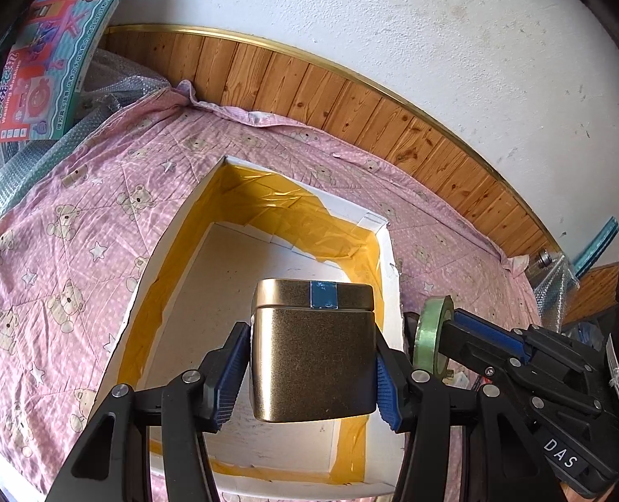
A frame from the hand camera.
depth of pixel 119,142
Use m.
0.37 m
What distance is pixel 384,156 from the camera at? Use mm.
613 mm
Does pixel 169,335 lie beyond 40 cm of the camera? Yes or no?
no
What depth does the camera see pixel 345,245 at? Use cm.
36 cm
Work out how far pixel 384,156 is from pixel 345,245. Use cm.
38 cm
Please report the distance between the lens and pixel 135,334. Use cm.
16 cm
